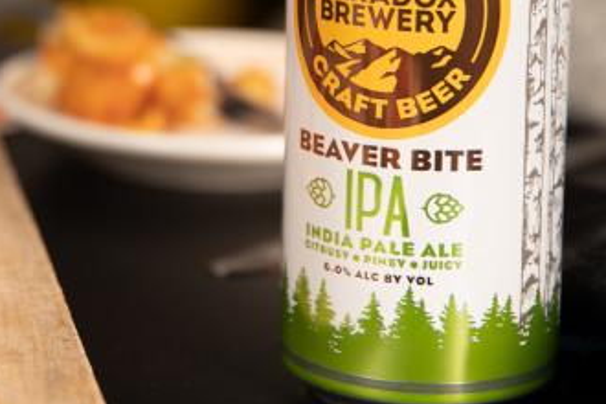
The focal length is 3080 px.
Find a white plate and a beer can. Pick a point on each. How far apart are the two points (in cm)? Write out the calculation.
White plate: at (169, 149), depth ~ 85.0 cm
Beer can: at (426, 70), depth ~ 67.8 cm
Gap in the image plane ~ 6.0 cm
Depth gap = 85.0 - 67.8 = 17.2 cm
Distance = sqrt(gap in the image plane**2 + depth gap**2) = sqrt(6.0**2 + 17.2**2) = 18.2 cm
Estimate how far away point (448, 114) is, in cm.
68.0
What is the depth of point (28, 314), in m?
0.730
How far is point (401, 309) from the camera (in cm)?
68.8
